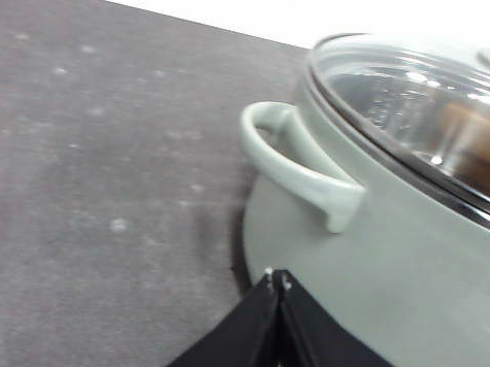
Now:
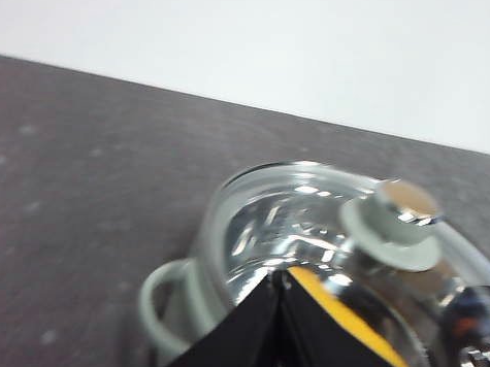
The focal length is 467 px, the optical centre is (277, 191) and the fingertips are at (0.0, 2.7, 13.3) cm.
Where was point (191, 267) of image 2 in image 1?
[294, 113]
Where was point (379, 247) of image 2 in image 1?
out of view
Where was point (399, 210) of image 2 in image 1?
out of view
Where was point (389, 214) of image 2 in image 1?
out of view
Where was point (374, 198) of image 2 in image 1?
out of view
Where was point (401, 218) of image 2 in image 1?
out of view
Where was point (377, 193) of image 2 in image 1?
out of view
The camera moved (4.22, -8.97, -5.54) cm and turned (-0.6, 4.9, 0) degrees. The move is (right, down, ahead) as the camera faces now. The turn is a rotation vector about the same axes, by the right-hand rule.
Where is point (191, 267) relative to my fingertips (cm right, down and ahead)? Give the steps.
In image 1: (294, 113)
Lens distortion: small
Corrected for the turn = (294, 113) rotated by (0.6, -4.9, 0) degrees = (254, 108)
Parallax in y = 108 - 267 = -159 px
Pixels from centre = 108 - 191 = -83 px
Depth = (focal length · move down - pixels from centre · move ahead) / parallax = (467 · (-8.97) - (-83) · (-5.54)) / (-159) = (-4188.99 - 459.82) / (-159) = -4648.81 / (-159) = 29.2 cm
Right of the camera = (x - centre x) · depth / focal length = (191 - 277) · 29.2 / 467 = -5.4 cm
Down from the camera = (y - centre y) · depth / focal length = (267 - 191) · 29.2 / 467 = 4.8 cm
From the fingertips = (right, down, depth) - fingertips = (-5.4, 4.8, 29.2) - (0.0, 2.7, 13.3) = (-5.4, 2.1, 15.9) cm
Between the fingers? no
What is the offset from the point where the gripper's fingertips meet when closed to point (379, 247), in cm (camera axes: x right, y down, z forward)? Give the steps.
In image 1: out of view, so can't triangulate
Depth by eye ≈ 28.7 cm
Right of the camera = (x - centre x) · depth / focal length = (379 - 277) · 28.7 / 467 = 6.3 cm
Down from the camera = (y - centre y) · depth / focal length = (247 - 191) · 28.7 / 467 = 3.4 cm
From the fingertips = (right, down, depth) - fingertips = (6.3, 3.4, 28.7) - (0.0, 2.7, 13.3) = (6.3, 0.7, 15.4) cm
Between the fingers? no
